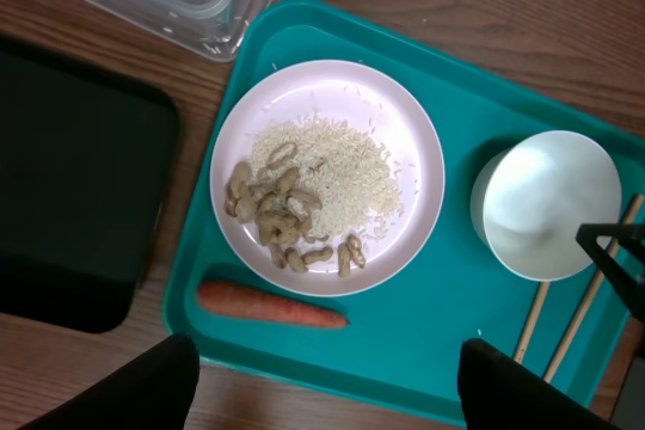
During a right-to-left gripper sweep in the camera's view, is the carrot reached after or before the gripper's present spot?
=> after
Would a small move of the gripper to the camera's left take it farther from the carrot?
=> no
